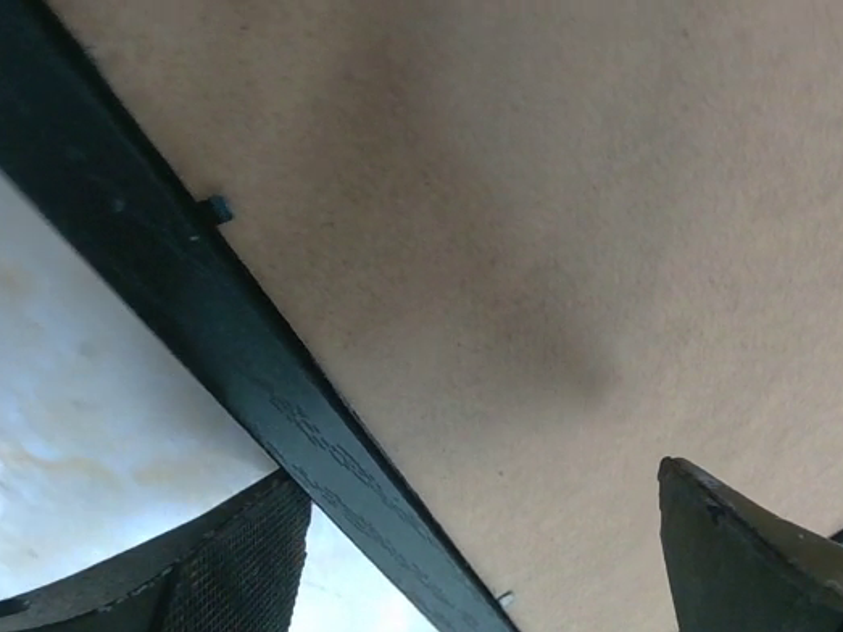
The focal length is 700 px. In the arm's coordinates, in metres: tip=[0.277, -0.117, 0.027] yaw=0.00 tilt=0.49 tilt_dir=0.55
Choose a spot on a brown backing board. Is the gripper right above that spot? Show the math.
Brown backing board: at (614, 213)
Where the gripper would land: (457, 440)
Error right in the picture: about 0.034 m
Error up in the picture: about 0.049 m
Picture right, in the arm's axes = (cos(yaw), sin(yaw)) = (cos(0.00), sin(0.00)) = (1.000, 0.000)
Picture up, in the arm's axes = (-sin(yaw), cos(yaw)) = (0.000, 1.000)
Move = error right * picture right + error up * picture up = 0.034 * (1.000, 0.000) + 0.049 * (0.000, 1.000) = (0.034, 0.049) m
New position = tip + move = (0.277, -0.117) + (0.034, 0.049) = (0.311, -0.068) m
Length of the move = sqrt(0.034^2 + 0.049^2) = 0.060 m
Lined up (within 0.02 m)? 0.060 >= 0.02, so no
